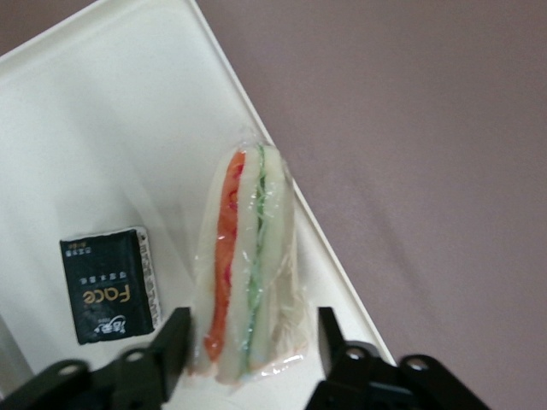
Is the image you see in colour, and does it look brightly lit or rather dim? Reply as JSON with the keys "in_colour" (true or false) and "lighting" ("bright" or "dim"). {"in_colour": true, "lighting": "dim"}
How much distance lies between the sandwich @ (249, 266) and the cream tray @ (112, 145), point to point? 15.4 centimetres
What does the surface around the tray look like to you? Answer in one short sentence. It is a plain, smooth-looking surface in a dull mauve-brown colour.
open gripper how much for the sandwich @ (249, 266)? 5.9 centimetres
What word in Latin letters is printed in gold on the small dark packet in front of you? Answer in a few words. The word "Face"
